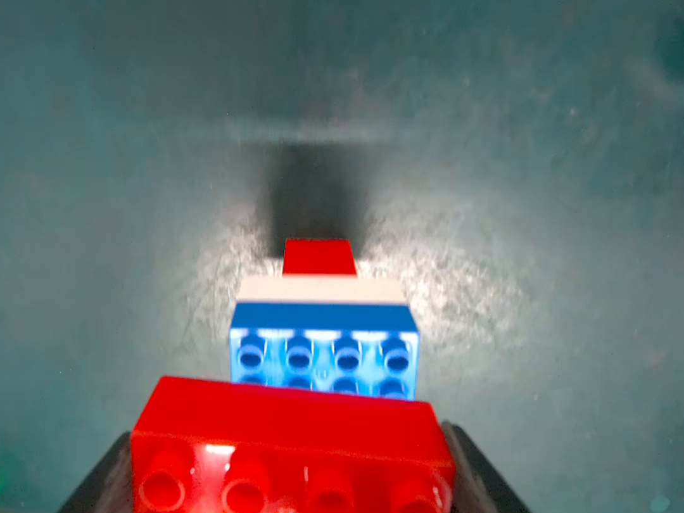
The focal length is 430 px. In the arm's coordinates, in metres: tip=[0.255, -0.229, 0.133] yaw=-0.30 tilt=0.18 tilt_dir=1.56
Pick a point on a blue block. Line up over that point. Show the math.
Blue block: pixel (321, 339)
Where the gripper would land: (284, 464)
Gap right in the image ≈ 0.010 m
Gap up in the image ≈ 0.004 m
Image right, in the arm's axes = (cos(yaw), sin(yaw)) = (cos(-0.30), sin(-0.30)) = (0.955, -0.296)
Image up, in the arm's axes = (-sin(yaw), cos(yaw)) = (0.296, 0.955)
Move = gap right · image right + gap up · image up = 0.010 · (0.955, -0.296) + 0.004 · (0.296, 0.955) = (0.011, 0.001) m
Target = tip + move = (0.255, -0.229) + (0.011, 0.001) = (0.266, -0.228) m
Length of the move = √(0.011² + 0.001²) = 0.011 m
Already lined up (within 0.02 m)? 0.011 < 0.02, so yes
